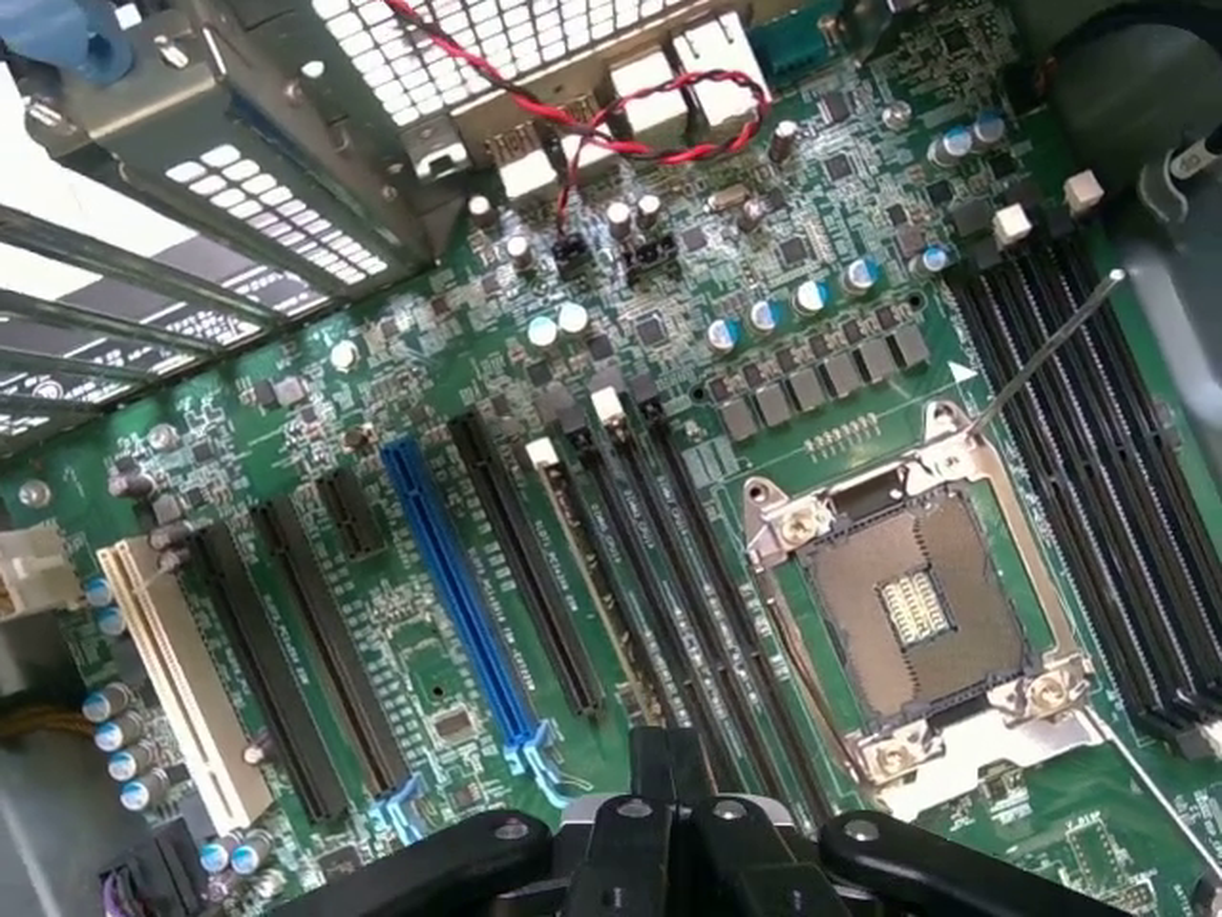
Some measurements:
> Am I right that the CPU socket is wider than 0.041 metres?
Yes
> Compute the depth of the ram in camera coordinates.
0.215 metres
